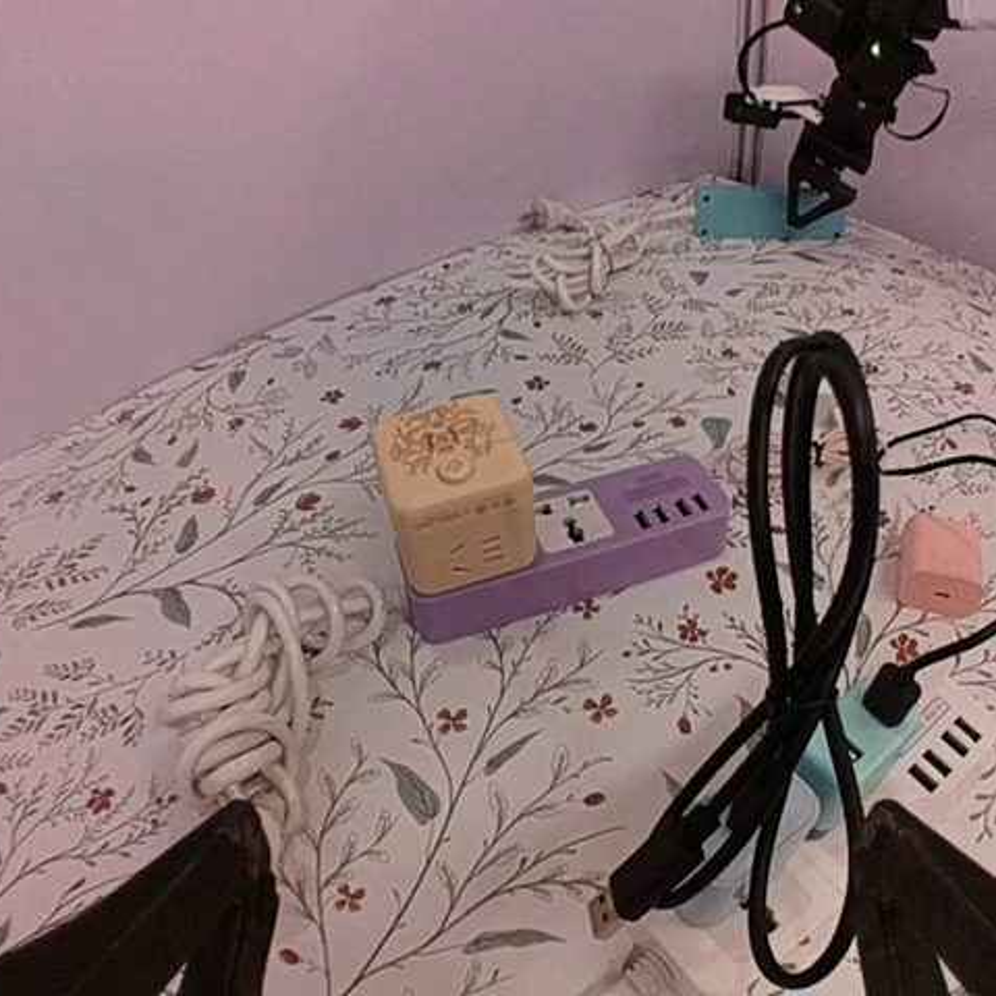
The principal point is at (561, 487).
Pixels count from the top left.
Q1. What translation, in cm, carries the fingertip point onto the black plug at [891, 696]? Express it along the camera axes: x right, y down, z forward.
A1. (9.7, 0.9, 9.5)

